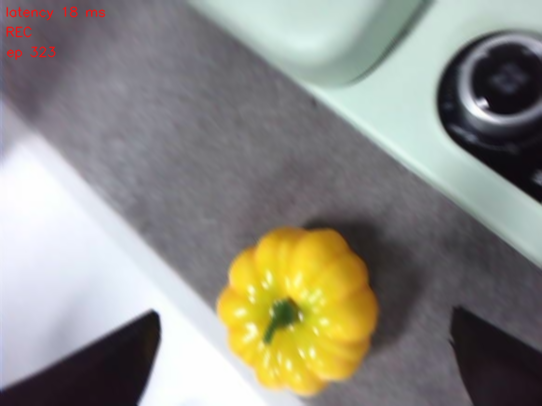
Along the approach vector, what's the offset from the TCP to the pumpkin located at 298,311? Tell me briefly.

About 6.6 cm, forward only.

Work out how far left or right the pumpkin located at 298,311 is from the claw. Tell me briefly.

0.4 cm to the left or so.

